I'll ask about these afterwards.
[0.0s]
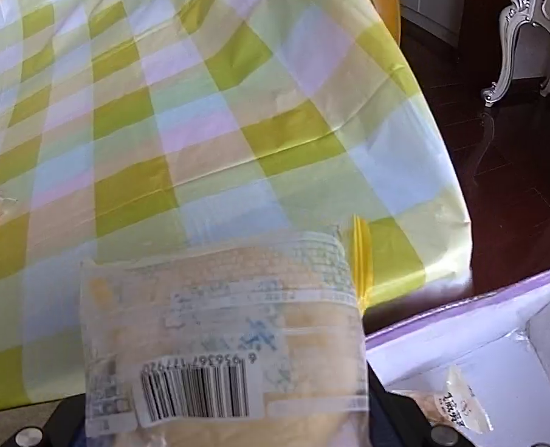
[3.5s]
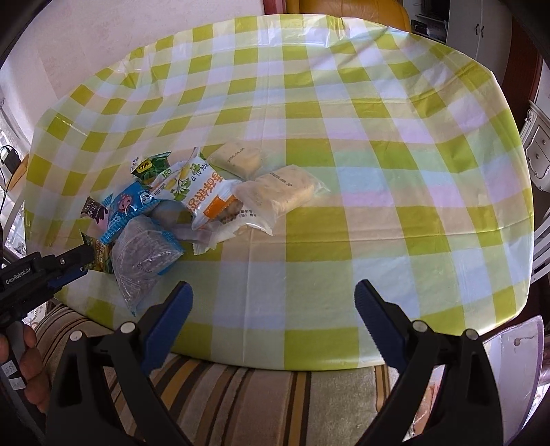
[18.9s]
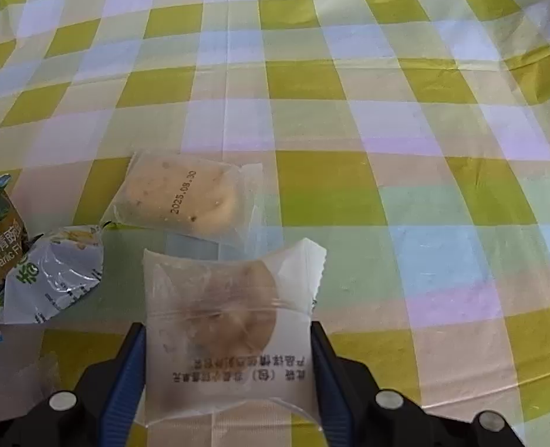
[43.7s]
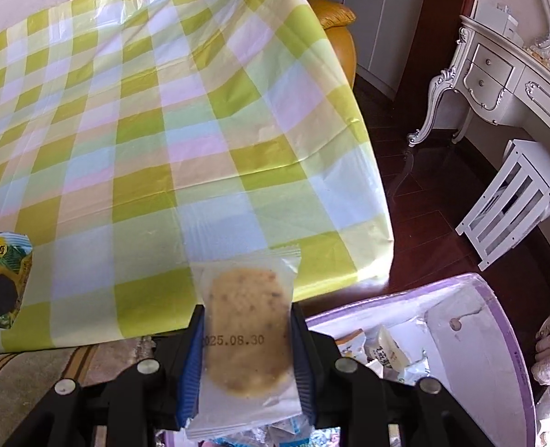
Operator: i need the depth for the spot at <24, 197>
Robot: 208 mm.
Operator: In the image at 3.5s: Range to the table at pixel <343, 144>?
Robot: 245 mm.
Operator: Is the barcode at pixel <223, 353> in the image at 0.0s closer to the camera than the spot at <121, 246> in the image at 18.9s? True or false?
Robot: True.
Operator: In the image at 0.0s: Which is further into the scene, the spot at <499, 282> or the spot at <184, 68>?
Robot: The spot at <499, 282>.
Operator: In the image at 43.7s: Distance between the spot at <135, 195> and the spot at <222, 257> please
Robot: 98 mm.
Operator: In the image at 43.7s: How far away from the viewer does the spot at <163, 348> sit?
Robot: 82 mm.
